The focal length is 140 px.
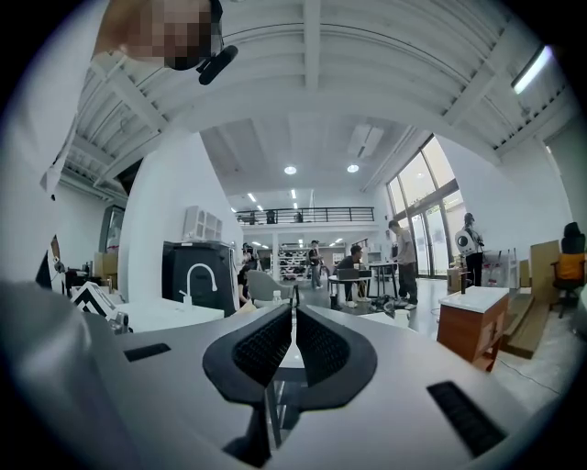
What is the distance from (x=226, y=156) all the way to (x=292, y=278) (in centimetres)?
579.7

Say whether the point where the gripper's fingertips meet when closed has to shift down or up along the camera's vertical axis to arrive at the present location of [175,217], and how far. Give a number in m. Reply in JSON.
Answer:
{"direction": "up", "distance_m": 0.389}

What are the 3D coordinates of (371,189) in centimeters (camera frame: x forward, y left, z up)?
(628.7, -391.7, 241.2)

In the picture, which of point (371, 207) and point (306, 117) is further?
point (371, 207)

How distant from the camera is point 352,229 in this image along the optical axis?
20.212 feet

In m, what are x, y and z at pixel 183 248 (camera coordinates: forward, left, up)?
(1.113, 1.059, -0.108)

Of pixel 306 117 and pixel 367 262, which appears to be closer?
pixel 367 262

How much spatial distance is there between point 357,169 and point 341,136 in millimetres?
1777

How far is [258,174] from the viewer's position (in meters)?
5.653

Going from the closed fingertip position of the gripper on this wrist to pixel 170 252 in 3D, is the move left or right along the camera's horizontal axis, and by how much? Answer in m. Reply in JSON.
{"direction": "left", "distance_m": 1.267}

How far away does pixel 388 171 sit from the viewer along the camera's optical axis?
197.71 inches

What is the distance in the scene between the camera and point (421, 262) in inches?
151.30

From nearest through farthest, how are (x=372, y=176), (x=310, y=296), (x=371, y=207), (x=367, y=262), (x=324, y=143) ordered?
(x=367, y=262) < (x=310, y=296) < (x=324, y=143) < (x=372, y=176) < (x=371, y=207)

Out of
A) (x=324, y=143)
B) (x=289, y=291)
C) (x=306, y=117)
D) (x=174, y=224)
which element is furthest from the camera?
(x=324, y=143)

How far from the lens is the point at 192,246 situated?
43.49 inches

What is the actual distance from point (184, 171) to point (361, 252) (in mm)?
3676

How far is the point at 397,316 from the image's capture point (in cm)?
50.3

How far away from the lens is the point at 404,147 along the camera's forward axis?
362.8 centimetres

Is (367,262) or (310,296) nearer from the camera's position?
(367,262)

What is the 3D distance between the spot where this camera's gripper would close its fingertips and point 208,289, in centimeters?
134.0

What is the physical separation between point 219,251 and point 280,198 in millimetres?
5509

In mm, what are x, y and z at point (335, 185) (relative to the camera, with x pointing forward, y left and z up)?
(6440, -1997, 2524)

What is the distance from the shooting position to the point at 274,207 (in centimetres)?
667.4

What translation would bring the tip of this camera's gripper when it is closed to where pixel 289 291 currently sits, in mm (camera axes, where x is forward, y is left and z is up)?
(1052, 40, -422)

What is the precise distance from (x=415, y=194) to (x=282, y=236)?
5629 millimetres

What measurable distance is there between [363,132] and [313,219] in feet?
13.536

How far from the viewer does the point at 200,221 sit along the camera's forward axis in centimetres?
231.0
